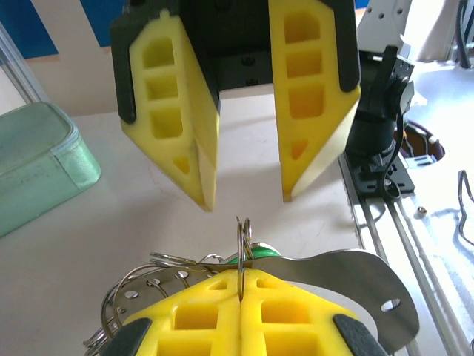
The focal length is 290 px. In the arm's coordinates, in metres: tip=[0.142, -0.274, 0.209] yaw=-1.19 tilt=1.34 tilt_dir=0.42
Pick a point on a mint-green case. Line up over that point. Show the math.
Mint-green case: pixel (48, 165)
Spot straight below the gripper: below the picture
Gap right in the picture ≈ -0.307 m
Gap up in the picture ≈ 0.289 m
Picture right, in the arm's axes = (cos(yaw), sin(yaw)) = (cos(-1.19), sin(-1.19)) = (0.372, -0.928)
Picture up, in the arm's axes = (-sin(yaw), cos(yaw)) = (0.928, 0.372)
Move = gap right · picture right + gap up · picture up = -0.307 · (0.372, -0.928) + 0.289 · (0.928, 0.372) = (0.154, 0.392) m
Target = tip + move = (0.142, -0.274) + (0.154, 0.392) = (0.296, 0.118) m
Distance to move = √(0.154² + 0.392²) = 0.421 m
Lined up to begin with (within 0.02 m)? 0.421 ≥ 0.02, so no
